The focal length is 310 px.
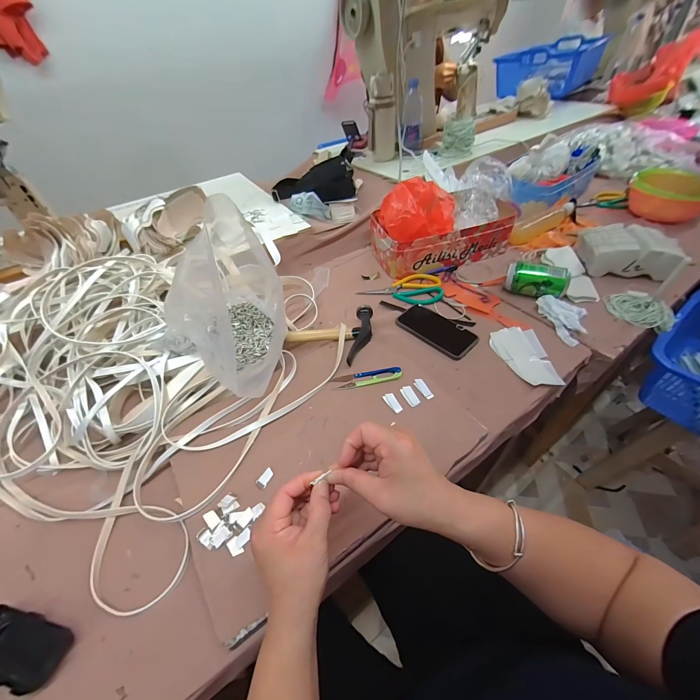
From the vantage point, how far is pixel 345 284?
0.753 meters

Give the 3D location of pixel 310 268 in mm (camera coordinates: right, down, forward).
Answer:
(-101, -210, 808)

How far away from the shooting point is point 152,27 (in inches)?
59.22

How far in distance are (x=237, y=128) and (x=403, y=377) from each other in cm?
224.4

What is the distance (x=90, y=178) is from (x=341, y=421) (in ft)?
6.681

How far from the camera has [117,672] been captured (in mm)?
327

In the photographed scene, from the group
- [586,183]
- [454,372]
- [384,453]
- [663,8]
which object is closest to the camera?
[384,453]

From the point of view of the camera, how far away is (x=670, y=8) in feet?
4.273

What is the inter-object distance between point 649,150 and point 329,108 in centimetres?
150.2

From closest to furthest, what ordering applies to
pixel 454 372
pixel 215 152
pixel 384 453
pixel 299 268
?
pixel 384 453 < pixel 454 372 < pixel 299 268 < pixel 215 152

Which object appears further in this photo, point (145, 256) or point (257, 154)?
point (257, 154)

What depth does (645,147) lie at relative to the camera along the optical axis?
37.80 inches

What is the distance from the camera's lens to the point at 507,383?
528 mm

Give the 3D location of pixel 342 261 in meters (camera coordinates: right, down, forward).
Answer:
(-0.019, -0.236, 0.833)

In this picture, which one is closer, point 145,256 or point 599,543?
point 599,543

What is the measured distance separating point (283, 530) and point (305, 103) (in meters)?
2.467

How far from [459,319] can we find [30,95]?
2013 millimetres

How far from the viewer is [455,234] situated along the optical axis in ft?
2.277

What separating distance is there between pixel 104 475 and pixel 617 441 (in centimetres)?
138.8

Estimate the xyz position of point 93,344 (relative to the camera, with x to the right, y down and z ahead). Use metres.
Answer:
(-0.445, -0.010, 0.544)

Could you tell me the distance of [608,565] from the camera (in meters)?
0.269

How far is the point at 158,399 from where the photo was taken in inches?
18.83
